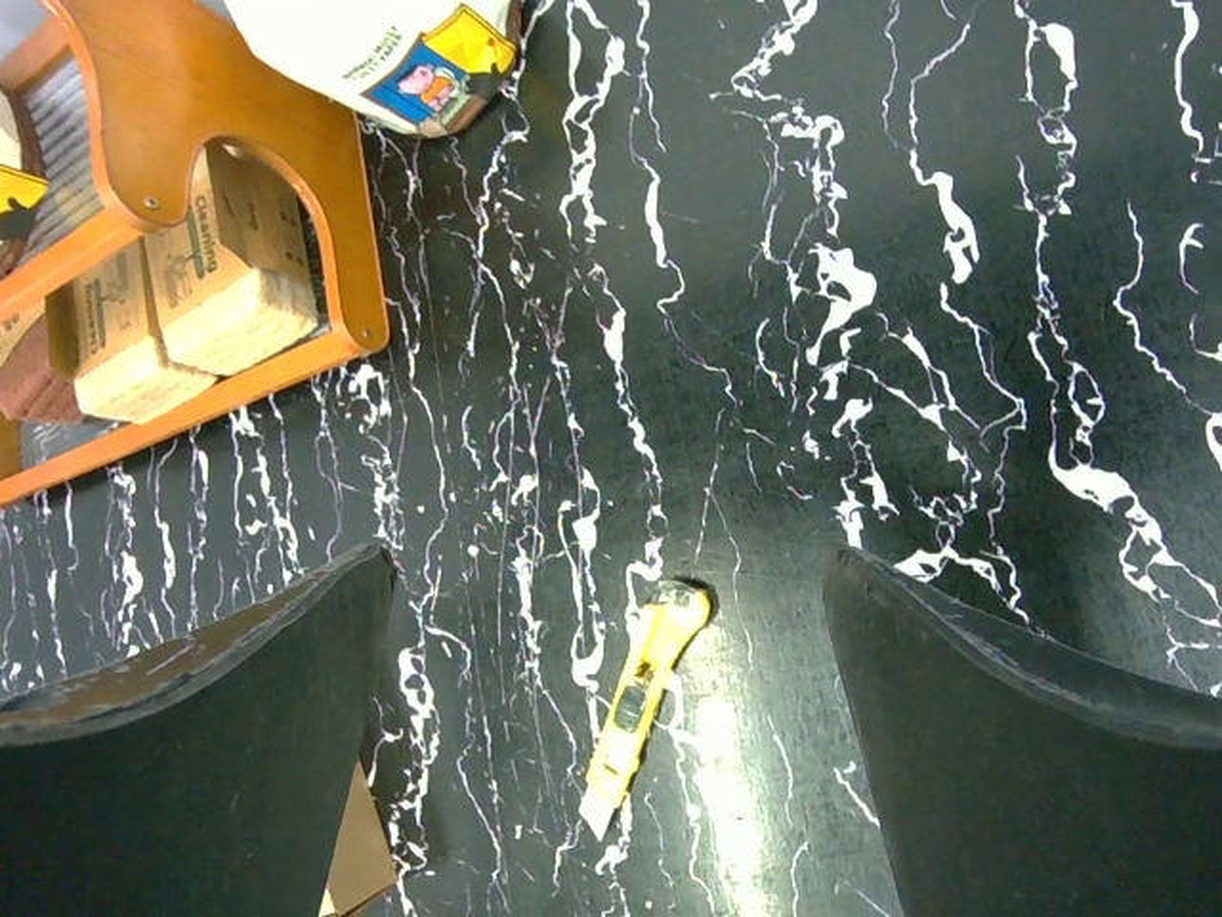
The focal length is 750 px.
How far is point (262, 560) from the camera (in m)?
0.546
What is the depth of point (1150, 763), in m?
0.059
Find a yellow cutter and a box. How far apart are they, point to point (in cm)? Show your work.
Yellow cutter: at (680, 610), depth ≈ 38.0 cm
Box: at (231, 272), depth ≈ 46.1 cm
Offset in the image plane ≈ 33.4 cm
Depth offset = 46.1 − 38.0 = 8.1 cm
Total distance = √(offset in the image plane² + depth offset²) = √(33.4² + 8.1²) = 34.4 cm
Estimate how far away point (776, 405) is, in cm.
37.3
